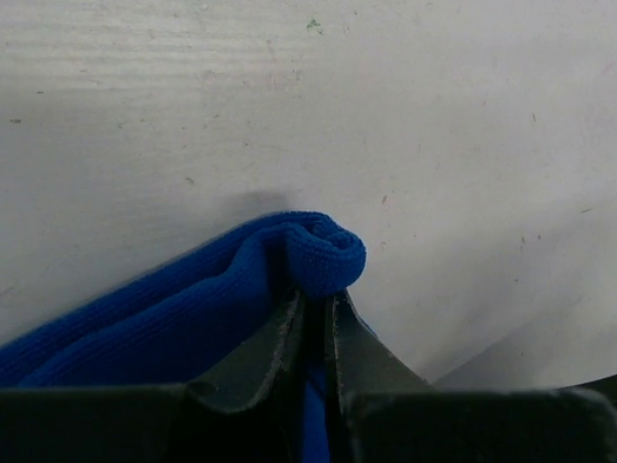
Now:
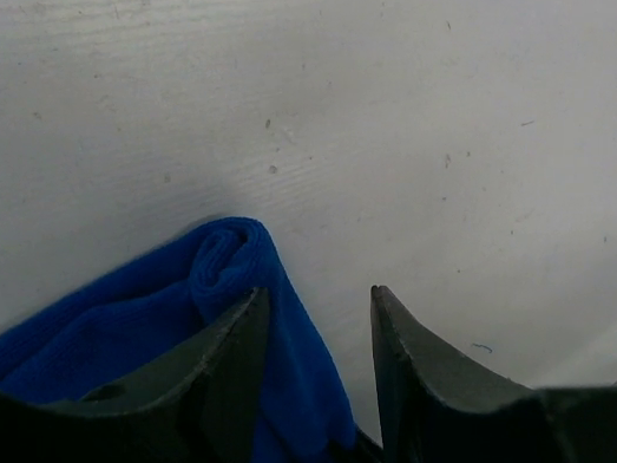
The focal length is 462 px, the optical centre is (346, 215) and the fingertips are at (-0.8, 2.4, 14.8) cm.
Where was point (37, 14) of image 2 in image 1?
[207, 82]
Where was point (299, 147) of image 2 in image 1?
[406, 224]
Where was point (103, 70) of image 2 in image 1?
[253, 138]
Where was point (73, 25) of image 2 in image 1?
[236, 94]
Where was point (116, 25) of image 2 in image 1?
[271, 96]
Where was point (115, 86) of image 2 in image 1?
[261, 155]
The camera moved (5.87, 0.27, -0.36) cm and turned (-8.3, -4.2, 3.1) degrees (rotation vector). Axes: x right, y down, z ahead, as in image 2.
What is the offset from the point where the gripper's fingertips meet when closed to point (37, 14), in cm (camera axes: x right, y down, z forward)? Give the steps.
In image 1: (207, 82)
Lens distortion: small
Corrected for the turn = (207, 82) rotated by (8.3, 4.2, -3.1) degrees = (228, 17)
Shift in x = 228 - 37 = 191 px
Pixels from centre = 228 - 346 = -118 px
Depth = (focal length * move right - pixels from centre * move ahead) / shift = (462 * 5.87 - (-118) * (-0.36)) / 191 = (2711.94 - 42.48) / 191 = 2669.46 / 191 = 14.0 cm
Right of the camera ≈ -9.5 cm
Down from the camera ≈ -6.2 cm
Offset = (right, down, depth) - fingertips = (-9.5, -6.2, 14.0) - (-0.8, 2.4, 14.8) = (-8.7, -8.6, -0.8) cm
If I closed now, would that point be between the fingertips? no
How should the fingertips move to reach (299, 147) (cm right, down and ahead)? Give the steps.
In image 1: (406, 224)
Lens distortion: small
Corrected for the turn = (406, 224) rotated by (8.3, 4.2, -3.1) degrees = (440, 152)
Shift in x = 440 - 299 = 141 px
Pixels from centre = 440 - 346 = 94 px
Depth = (focal length * move right - pixels from centre * move ahead) / shift = (462 * 5.87 - 94 * (-0.36)) / 141 = (2711.94 - (-33.84)) / 141 = 2745.78 / 141 = 19.5 cm
Right of the camera = (x - centre x) * depth / focal length = (299 - 346) * 19.5 / 462 = -2.0 cm
Down from the camera = (y - centre y) * depth / focal length = (147 - 215) * 19.5 / 462 = -2.9 cm
Offset = (right, down, depth) - fingertips = (-2.0, -2.9, 19.5) - (-0.8, 2.4, 14.8) = (-1.2, -5.3, 4.7) cm
If I closed now, would that point be between the fingertips? no
